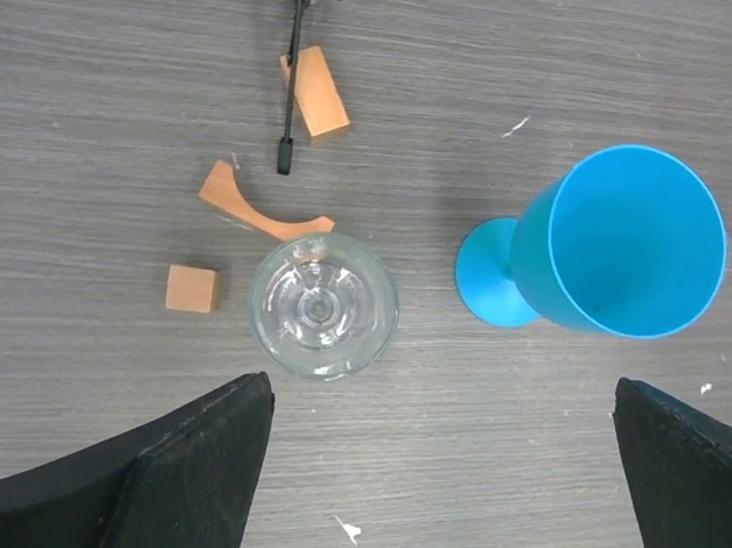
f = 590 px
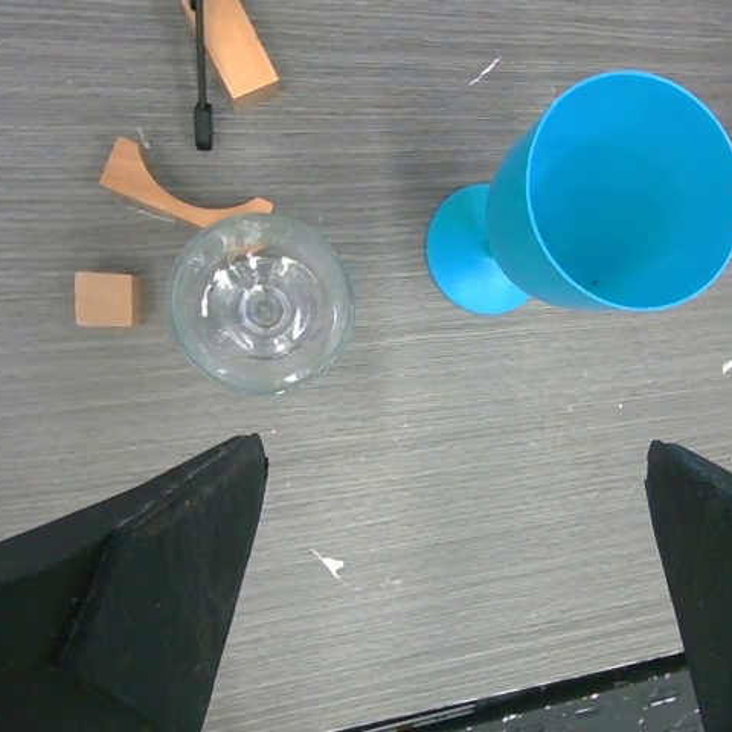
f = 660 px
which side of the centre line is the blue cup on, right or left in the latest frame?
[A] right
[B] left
[A] right
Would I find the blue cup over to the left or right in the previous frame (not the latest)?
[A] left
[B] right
[B] right
